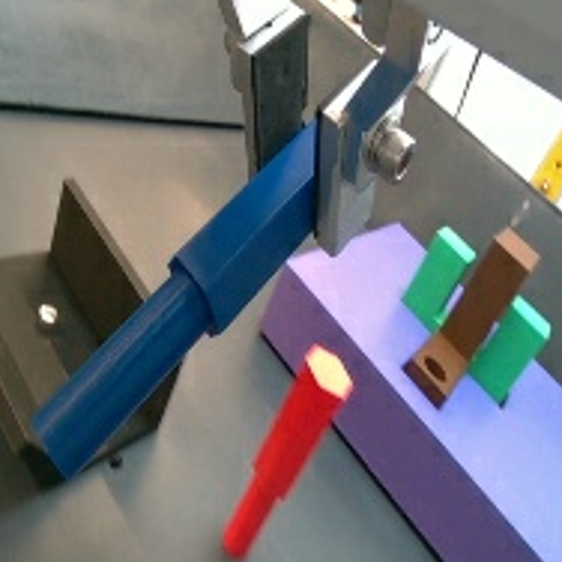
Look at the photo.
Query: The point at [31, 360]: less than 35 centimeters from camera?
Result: yes
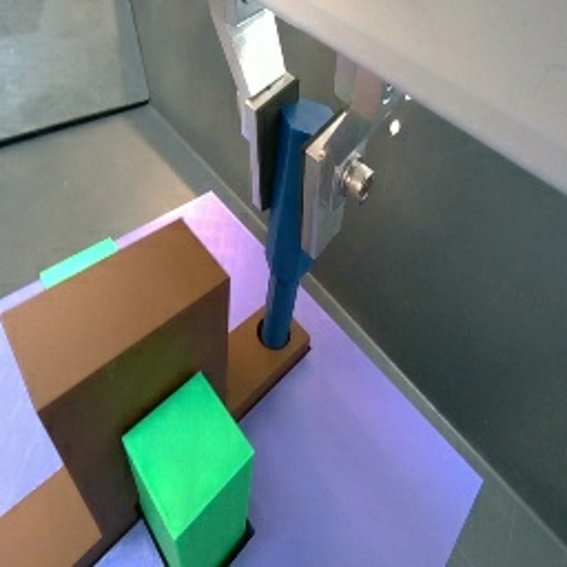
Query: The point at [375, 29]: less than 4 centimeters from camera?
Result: no
